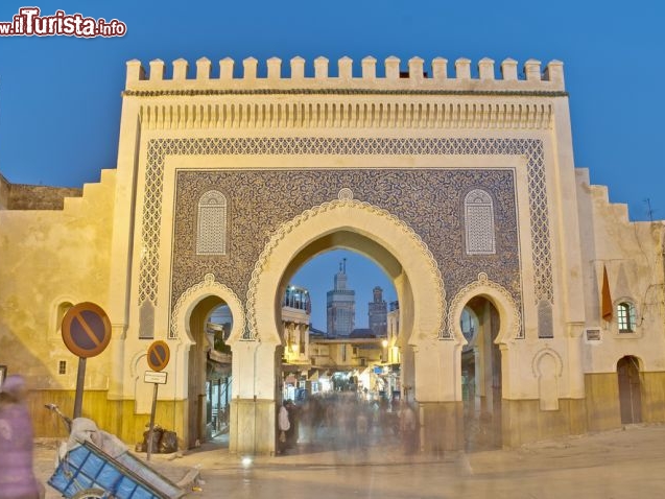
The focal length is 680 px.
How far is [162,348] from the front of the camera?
944 cm

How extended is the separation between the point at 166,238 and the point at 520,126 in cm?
747

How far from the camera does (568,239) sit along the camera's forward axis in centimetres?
1333

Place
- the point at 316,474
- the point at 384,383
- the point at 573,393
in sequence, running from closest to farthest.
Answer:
the point at 316,474 < the point at 573,393 < the point at 384,383

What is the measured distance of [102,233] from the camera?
45.2ft

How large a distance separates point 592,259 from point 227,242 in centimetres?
734

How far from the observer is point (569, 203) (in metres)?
13.5

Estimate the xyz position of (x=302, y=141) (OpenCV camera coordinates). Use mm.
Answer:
(-611, -2185, 13834)

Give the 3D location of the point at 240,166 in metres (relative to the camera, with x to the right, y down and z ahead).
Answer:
(-1.84, -1.66, 13.74)

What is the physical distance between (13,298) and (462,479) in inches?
370

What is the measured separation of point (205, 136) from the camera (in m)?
13.9

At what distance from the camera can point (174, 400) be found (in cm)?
1302

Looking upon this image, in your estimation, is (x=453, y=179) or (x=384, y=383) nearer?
(x=453, y=179)

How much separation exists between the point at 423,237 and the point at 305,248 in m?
3.05

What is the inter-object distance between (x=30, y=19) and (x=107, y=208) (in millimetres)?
4264

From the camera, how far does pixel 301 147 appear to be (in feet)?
45.3

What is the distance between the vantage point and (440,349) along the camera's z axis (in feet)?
42.7

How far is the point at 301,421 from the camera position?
1766 cm

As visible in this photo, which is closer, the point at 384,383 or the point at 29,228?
the point at 29,228

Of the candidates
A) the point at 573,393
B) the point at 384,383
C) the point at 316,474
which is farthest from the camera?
the point at 384,383

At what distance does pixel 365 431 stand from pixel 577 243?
24.1 ft

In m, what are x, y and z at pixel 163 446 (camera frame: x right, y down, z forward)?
(-3.10, 3.60, 12.59)
